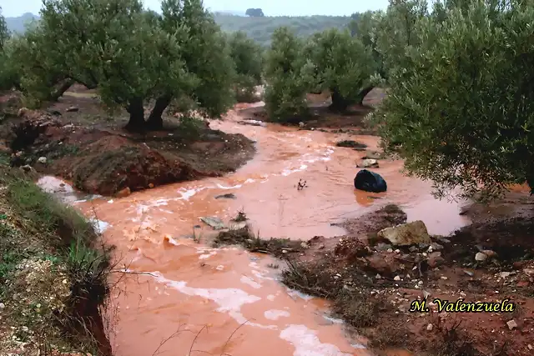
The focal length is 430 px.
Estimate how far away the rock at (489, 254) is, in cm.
881.2
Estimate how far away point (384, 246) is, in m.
9.79
